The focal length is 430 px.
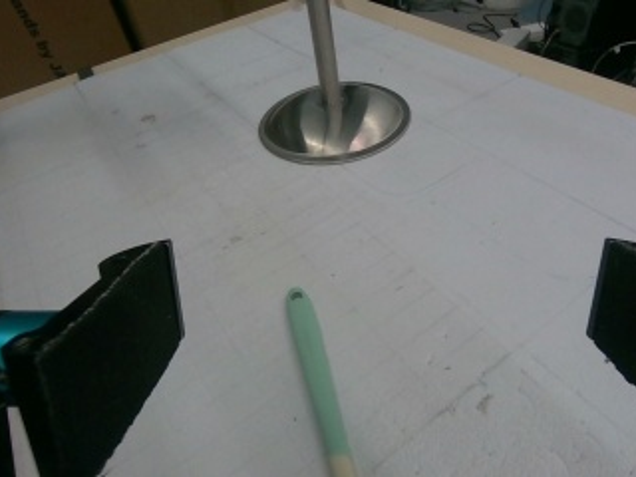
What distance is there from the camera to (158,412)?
0.235 metres

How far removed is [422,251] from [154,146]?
292 mm

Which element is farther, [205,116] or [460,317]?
[205,116]

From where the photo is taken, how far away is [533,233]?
28.3 centimetres

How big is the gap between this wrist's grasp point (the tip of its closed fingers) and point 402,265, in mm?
175

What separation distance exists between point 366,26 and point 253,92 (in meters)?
0.206

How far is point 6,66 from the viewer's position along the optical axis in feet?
5.249

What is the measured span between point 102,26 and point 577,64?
174.0 cm

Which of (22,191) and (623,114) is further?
(22,191)

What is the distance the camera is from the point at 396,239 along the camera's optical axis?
0.979ft

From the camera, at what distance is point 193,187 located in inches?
14.76

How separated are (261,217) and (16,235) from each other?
206 mm

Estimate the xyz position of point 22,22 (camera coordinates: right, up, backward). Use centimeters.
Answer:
(-102.5, 75.2, -154.4)

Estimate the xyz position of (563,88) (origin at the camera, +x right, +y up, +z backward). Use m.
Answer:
(0.243, 0.149, -0.414)

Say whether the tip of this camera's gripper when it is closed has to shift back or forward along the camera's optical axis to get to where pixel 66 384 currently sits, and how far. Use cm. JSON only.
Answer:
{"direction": "back", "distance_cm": 5.3}

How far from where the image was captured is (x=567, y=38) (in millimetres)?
1436

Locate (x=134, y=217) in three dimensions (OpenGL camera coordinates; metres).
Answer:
(-0.149, 0.017, -0.359)

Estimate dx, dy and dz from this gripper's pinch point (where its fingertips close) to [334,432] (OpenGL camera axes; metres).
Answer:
(-0.006, -0.088, -0.097)

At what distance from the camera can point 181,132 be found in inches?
17.55

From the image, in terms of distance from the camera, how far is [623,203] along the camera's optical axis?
0.290m

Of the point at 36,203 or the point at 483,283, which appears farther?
the point at 36,203

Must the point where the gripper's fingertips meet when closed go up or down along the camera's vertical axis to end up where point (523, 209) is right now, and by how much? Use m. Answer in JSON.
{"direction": "up", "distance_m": 0.027}

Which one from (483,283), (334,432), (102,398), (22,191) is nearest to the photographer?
(102,398)

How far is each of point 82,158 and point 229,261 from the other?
23.5 cm

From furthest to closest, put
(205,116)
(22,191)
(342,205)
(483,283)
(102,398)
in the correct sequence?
(205,116) → (22,191) → (342,205) → (483,283) → (102,398)

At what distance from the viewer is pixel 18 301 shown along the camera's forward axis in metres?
0.310

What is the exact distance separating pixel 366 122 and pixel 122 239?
0.765 ft
